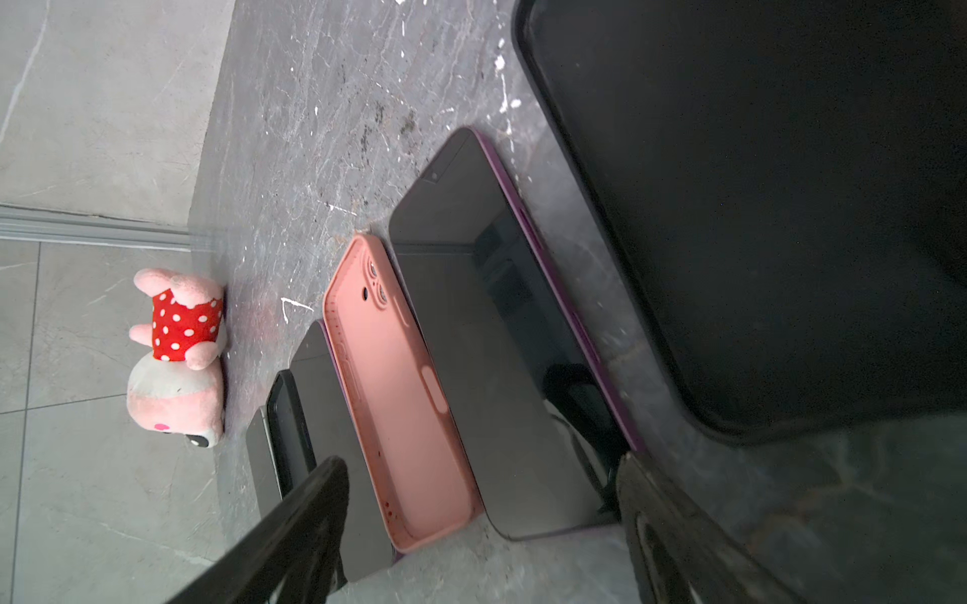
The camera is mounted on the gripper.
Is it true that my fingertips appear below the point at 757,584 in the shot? No.
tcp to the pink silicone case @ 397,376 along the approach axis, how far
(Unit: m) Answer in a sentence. Only counting the approach direction, the pink silicone case @ 397,376 is forward of the fingertip plane by 0.086 m.
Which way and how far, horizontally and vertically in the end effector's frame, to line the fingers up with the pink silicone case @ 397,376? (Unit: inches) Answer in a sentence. To center the pink silicone case @ 397,376 on the tool axis, the gripper moves 1.9 in to the left and 1.5 in down.
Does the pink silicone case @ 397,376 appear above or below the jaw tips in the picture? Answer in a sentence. In the picture, the pink silicone case @ 397,376 is above the jaw tips.
